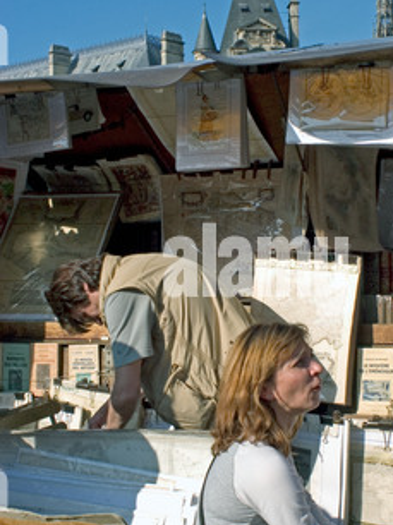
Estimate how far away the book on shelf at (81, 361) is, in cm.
426.6
